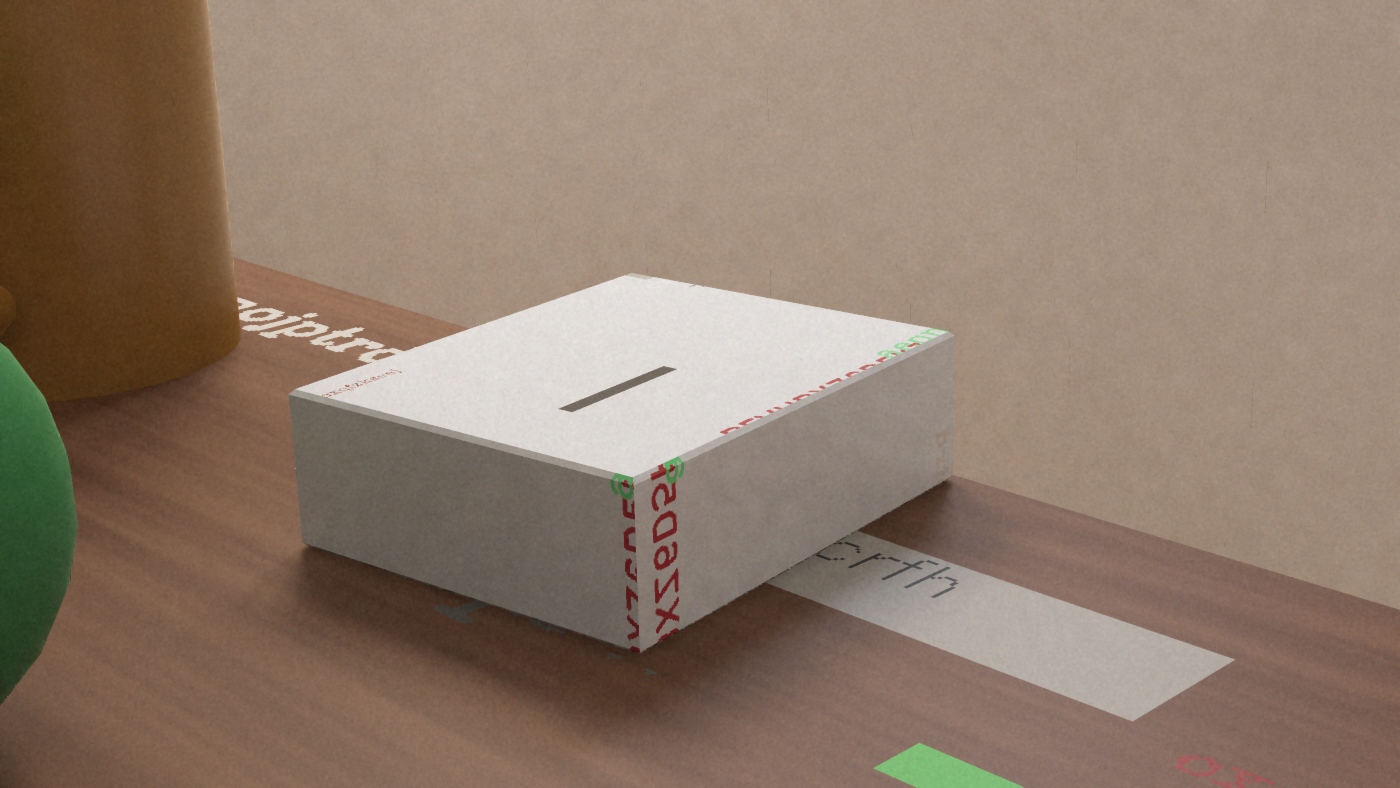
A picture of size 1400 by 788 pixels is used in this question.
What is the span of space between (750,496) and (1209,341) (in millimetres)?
339

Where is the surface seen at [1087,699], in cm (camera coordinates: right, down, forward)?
(5.2, 4.1, 27.3)

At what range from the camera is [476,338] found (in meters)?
0.35

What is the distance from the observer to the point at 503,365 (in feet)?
1.09

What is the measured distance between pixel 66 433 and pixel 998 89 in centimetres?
35.0

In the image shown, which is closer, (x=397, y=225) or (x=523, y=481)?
(x=523, y=481)

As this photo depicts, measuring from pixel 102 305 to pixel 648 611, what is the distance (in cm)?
16.7

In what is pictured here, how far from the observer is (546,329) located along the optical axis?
1.149 ft

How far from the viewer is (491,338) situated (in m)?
0.35

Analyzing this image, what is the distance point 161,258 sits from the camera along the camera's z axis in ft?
1.34

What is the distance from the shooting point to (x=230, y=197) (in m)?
0.99

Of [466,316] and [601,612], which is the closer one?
[601,612]

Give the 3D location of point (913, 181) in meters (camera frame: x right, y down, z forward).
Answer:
(0.071, -0.071, 0.677)

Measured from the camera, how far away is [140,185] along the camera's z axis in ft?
1.32

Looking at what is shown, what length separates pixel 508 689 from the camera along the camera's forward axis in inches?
11.04

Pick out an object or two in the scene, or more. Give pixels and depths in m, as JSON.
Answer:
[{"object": "box", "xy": [624, 451], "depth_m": 0.291}]

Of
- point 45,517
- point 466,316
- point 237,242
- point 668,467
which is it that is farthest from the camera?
point 237,242

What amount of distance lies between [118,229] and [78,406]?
3.6 centimetres
